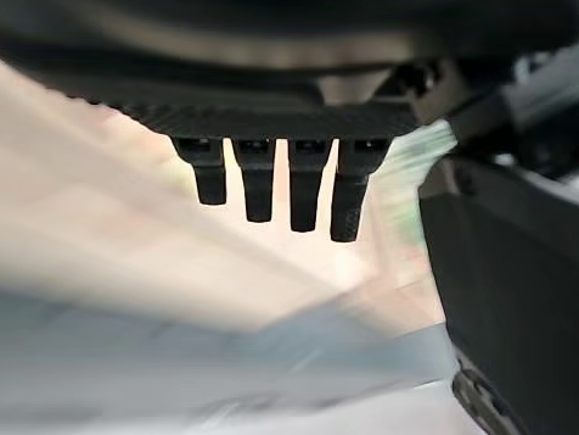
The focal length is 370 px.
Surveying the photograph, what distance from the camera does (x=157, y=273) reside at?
28.6 centimetres

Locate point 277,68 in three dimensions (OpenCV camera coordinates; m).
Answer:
(-0.002, -0.022, 0.059)

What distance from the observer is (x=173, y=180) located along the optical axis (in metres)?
0.229

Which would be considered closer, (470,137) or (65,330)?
(470,137)

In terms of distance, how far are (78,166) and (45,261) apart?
0.083 metres

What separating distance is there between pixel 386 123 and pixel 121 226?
0.688 feet

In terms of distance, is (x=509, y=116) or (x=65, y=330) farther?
(x=65, y=330)

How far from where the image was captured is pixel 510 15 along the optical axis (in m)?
0.053

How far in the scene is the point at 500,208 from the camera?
70 millimetres

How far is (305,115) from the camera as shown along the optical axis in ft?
0.238

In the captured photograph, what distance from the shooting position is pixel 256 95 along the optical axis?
0.211ft

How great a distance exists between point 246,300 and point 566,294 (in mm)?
315

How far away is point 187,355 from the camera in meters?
0.410

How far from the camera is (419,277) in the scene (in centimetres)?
67.1

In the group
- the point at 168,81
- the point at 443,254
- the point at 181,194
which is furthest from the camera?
the point at 181,194

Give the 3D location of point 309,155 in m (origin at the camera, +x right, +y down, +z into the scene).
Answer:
(0.006, -0.018, 0.109)

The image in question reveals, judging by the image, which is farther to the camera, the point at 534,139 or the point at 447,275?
the point at 447,275

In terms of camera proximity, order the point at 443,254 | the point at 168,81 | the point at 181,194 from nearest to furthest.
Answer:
the point at 168,81
the point at 443,254
the point at 181,194

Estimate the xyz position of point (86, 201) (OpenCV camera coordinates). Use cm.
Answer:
(-12.1, -0.9, 21.8)

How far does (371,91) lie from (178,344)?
37.7cm

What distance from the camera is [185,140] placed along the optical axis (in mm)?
113

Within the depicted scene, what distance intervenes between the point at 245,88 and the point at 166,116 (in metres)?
0.021

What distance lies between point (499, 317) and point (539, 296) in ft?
0.041
